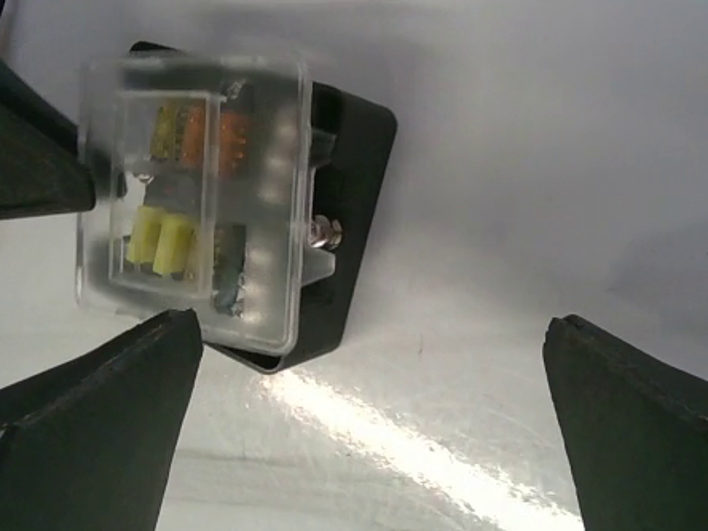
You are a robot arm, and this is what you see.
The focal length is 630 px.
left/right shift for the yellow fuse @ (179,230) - Left 0.06 meters
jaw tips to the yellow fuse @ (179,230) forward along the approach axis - 0.04 meters
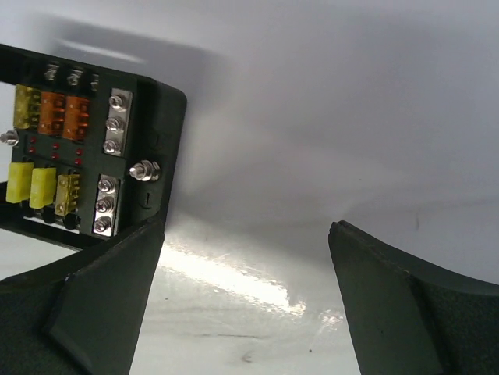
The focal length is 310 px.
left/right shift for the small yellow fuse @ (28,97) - Left 0.10 meters
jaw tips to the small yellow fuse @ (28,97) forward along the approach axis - 0.04 meters
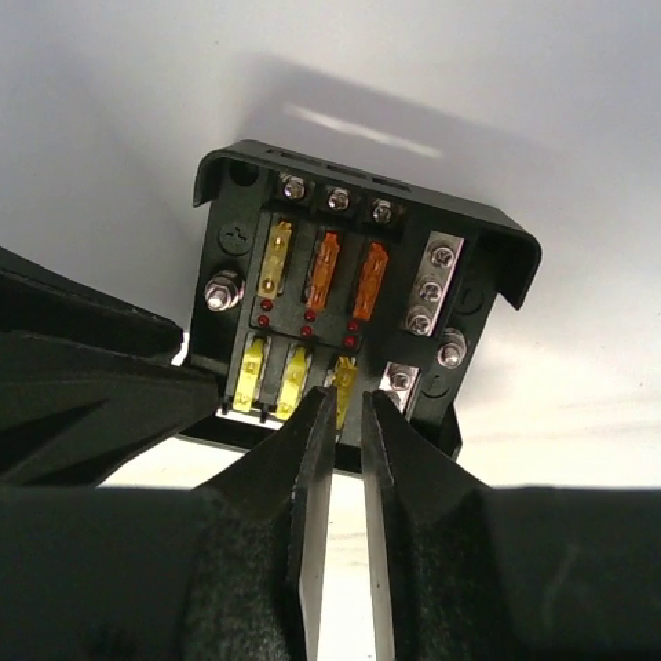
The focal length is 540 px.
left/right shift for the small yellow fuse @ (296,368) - Left 0.01 meters
